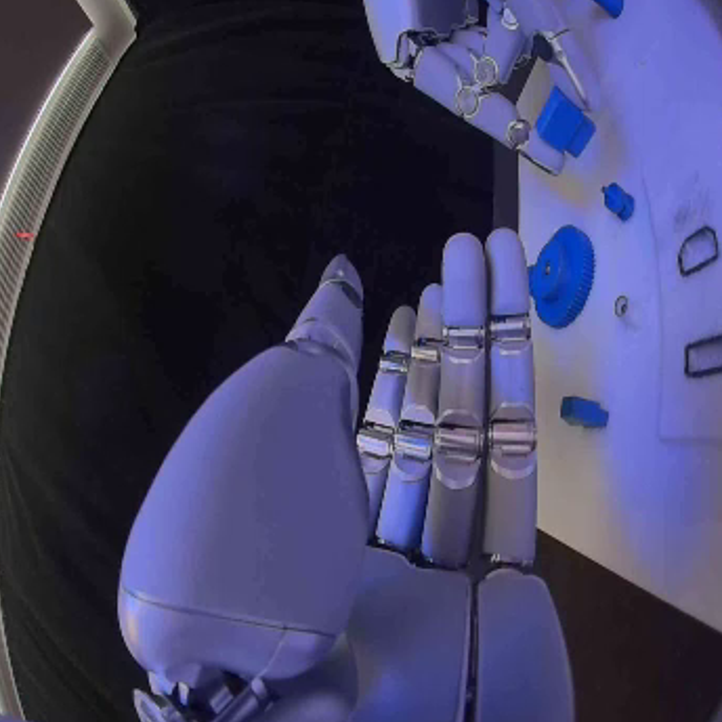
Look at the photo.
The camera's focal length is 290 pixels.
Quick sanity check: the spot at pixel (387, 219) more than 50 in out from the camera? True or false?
false
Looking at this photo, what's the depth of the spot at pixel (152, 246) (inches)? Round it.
23 in, roughly.
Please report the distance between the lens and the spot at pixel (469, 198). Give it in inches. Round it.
Roughly 25 in from the viewpoint.
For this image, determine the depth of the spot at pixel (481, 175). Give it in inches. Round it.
It's about 25 in away.
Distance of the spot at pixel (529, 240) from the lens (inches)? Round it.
Its depth is about 10 in.
